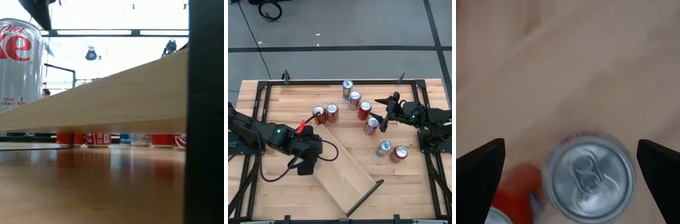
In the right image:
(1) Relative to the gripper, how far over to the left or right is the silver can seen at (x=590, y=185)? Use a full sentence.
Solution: The horizontal offset in the image from the tool tip to the silver can seen at (x=590, y=185) is 1.2 centimeters to the right.
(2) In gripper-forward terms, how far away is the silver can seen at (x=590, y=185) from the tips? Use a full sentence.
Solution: Depth-wise, along the approach, the silver can seen at (x=590, y=185) lies in front of the fingers by 0.9 centimeters.
